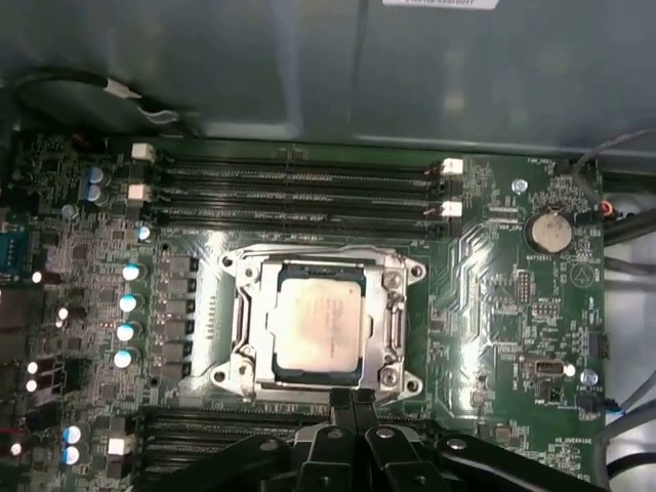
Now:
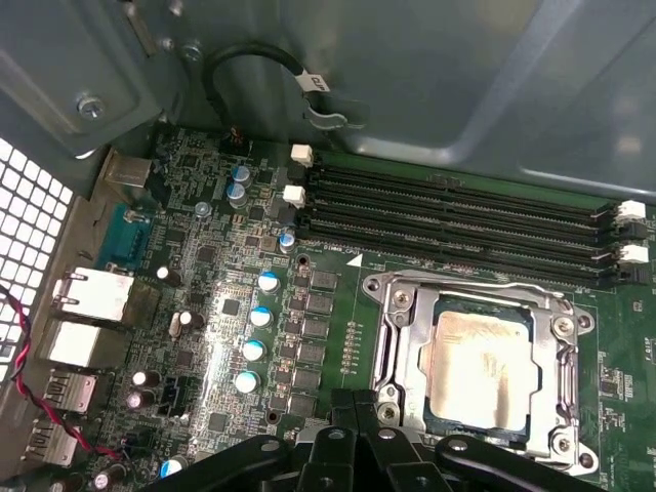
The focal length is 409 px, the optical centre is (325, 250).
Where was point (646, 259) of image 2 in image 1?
[459, 213]
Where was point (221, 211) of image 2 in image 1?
[88, 210]
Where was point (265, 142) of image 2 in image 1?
[121, 137]
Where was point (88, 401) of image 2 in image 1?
out of view
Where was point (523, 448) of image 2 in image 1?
[356, 384]
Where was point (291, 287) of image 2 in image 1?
[157, 272]
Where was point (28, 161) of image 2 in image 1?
out of view
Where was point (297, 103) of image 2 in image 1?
[127, 104]
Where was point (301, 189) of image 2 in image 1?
[144, 187]
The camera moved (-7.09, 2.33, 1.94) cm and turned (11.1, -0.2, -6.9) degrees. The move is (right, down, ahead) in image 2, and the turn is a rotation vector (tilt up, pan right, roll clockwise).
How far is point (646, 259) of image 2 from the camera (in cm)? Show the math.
Match in image 1: (459, 213)
Lens distortion: small
Corrected for the turn = (459, 213) rotated by (-11.1, 0.2, 6.9) degrees = (460, 309)
Disparity in x = 460 - 646 = -186 px
Pixels from centre = 460 - 325 = 135 px
Depth = (focal length · move right - pixels from centre · move ahead) / disparity = (409 · (-7.09) - 135 · 1.94) / (-186) = (-2899.81 - 261.9) / (-186) = -3161.71 / (-186) = 17.0 cm
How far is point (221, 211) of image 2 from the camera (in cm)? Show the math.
Match in image 1: (88, 210)
Lens distortion: small
Corrected for the turn = (88, 210) rotated by (-11.1, 0.2, 6.9) degrees = (93, 261)
Disparity in x = 93 - 221 = -128 px
Pixels from centre = 93 - 325 = -232 px
Depth = (focal length · move right - pixels from centre · move ahead) / disparity = (409 · (-7.09) - (-232) · 1.94) / (-128) = (-2899.81 - (-450.08)) / (-128) = -2449.73 / (-128) = 19.1 cm
